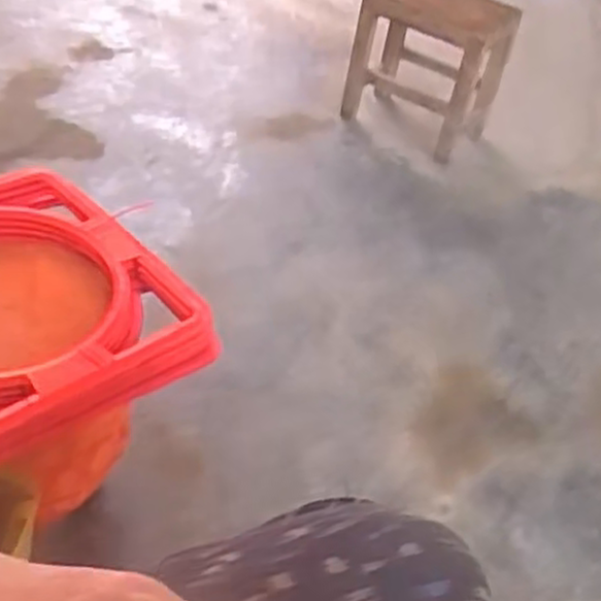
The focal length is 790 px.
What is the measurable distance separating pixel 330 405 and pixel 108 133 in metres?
0.810

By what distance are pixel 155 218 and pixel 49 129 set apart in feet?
1.164

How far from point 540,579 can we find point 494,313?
0.470 m

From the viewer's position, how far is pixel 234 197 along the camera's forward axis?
1437mm

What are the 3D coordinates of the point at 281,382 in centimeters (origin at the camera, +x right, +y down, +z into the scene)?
(-2.7, 12.0, 113.6)

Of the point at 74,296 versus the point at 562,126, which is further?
the point at 562,126

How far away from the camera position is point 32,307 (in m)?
0.820

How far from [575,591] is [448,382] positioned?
34.2cm

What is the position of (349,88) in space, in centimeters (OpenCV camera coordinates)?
(10.2, -43.6, 163.3)

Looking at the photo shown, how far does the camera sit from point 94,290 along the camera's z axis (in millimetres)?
857

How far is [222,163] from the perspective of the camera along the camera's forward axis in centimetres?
151.9

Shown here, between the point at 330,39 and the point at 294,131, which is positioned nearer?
the point at 294,131

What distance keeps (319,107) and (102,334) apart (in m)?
1.067

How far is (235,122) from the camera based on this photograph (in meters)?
1.681

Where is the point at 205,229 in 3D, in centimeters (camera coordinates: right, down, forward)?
(-16.5, -12.4, 137.3)

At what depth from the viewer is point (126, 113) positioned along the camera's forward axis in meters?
1.636

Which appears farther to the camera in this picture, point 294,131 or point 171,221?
point 294,131

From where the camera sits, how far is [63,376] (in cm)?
71.0

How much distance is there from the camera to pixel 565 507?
1.068 metres

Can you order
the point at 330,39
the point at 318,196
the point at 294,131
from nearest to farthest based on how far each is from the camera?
the point at 318,196 → the point at 294,131 → the point at 330,39

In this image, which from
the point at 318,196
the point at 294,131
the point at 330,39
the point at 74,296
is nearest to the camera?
the point at 74,296

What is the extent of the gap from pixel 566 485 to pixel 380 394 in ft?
0.939

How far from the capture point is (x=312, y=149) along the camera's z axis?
156.7cm
